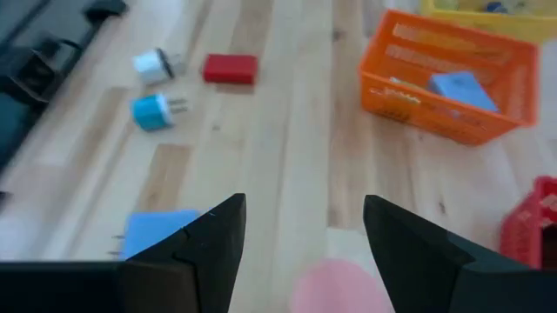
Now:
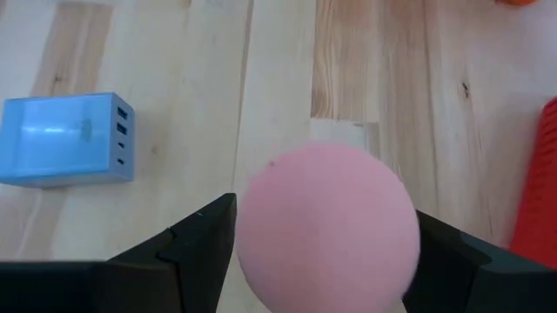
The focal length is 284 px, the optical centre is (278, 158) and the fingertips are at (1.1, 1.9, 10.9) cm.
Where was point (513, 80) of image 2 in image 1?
[477, 200]
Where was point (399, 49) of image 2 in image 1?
[390, 177]
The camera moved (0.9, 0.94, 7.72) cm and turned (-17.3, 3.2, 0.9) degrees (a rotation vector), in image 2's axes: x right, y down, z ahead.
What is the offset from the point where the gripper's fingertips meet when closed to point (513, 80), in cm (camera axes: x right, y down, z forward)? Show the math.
In image 1: (477, 200)
Lens distortion: small
Without the rotation = (477, 200) rotated by (17.3, -3.2, -0.9) degrees = (455, 111)
Parallax in x = 455 - 513 = -58 px
Pixels from centre = 455 - 278 = 177 px
Depth = (focal length · move right - pixels from centre · move ahead) / parallax = (284 · 0.9 - 177 · 7.72) / (-58) = (255.6 - 1366.44) / (-58) = -1110.84 / (-58) = 19.2 cm
Right of the camera ≈ 16.1 cm
Down from the camera ≈ -5.3 cm
Offset = (right, down, depth) - fingertips = (16.1, -5.3, 19.2) - (1.1, 1.9, 10.9) = (15.0, -7.2, 8.3) cm
Between the fingers? no
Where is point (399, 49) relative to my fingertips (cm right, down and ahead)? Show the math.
In image 1: (390, 177)
Lens distortion: small
Without the rotation = (390, 177) rotated by (17.3, -3.2, -0.9) degrees = (374, 89)
Parallax in y = 89 - 49 = 40 px
Pixels from centre = 89 - 158 = -69 px
Depth = (focal length · move down - pixels from centre · move ahead) / parallax = (284 · 0.94 - (-69) · 7.72) / 40 = (266.96 - (-532.68)) / 40 = 799.64 / 40 = 20.0 cm
Right of the camera = (x - centre x) · depth / focal length = (399 - 278) · 20.0 / 284 = 8.5 cm
Down from the camera = (y - centre y) · depth / focal length = (49 - 158) · 20.0 / 284 = -7.7 cm
Offset = (right, down, depth) - fingertips = (8.5, -7.7, 20.0) - (1.1, 1.9, 10.9) = (7.4, -9.6, 9.1) cm
Between the fingers? no
